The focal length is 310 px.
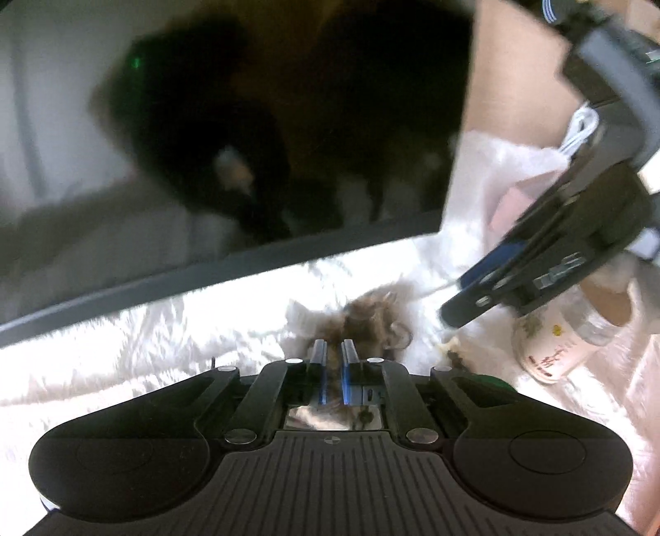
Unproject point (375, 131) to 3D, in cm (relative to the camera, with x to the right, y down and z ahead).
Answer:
(2.8, -9.6, 19.4)

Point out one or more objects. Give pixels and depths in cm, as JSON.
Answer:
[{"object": "printed cup", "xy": [553, 342], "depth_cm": 24.6}]

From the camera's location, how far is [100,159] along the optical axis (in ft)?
0.42

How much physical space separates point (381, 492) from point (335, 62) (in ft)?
0.63

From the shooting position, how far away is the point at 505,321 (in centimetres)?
32.3

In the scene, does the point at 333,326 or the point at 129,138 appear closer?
the point at 129,138

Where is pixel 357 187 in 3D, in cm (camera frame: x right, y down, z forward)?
(1.7, -6.3, 22.3)

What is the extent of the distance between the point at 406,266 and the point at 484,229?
180 mm

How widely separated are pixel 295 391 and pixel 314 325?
0.17 meters

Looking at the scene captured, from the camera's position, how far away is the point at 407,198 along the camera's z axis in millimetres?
252

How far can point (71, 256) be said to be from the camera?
0.505 ft

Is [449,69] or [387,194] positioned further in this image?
[387,194]

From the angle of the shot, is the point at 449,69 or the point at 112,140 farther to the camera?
the point at 449,69

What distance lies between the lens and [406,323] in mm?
294

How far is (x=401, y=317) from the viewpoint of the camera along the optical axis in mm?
295

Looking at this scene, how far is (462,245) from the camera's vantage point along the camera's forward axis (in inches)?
15.48

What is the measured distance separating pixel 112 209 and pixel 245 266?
0.371 ft

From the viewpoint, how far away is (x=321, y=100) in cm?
16.3
